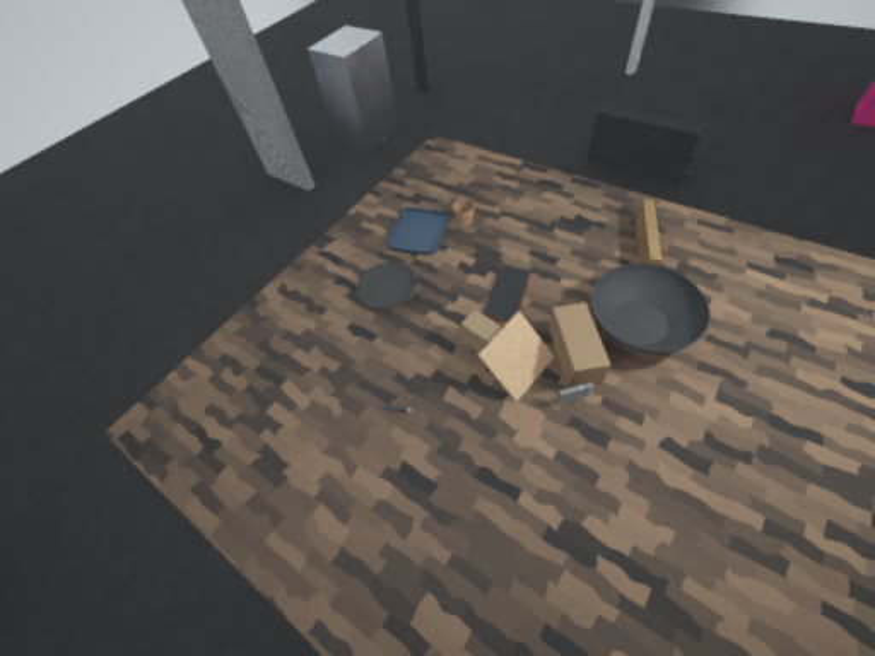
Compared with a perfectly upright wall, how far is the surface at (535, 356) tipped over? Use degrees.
50°
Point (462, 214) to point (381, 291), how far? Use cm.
27 cm
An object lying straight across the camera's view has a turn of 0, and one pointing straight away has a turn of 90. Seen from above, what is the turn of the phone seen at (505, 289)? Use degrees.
70°
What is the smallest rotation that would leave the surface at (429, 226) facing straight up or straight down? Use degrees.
0°
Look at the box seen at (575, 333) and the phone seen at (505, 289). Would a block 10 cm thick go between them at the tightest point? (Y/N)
N
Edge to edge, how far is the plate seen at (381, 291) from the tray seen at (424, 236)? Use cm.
4 cm
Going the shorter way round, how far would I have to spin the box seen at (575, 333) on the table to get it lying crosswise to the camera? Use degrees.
84°
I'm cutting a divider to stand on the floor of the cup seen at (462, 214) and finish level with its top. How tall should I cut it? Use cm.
4 cm
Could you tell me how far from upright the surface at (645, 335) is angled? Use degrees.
87°
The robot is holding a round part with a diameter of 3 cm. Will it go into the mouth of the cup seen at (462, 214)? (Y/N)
Y
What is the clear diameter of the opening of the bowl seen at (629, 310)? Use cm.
20 cm
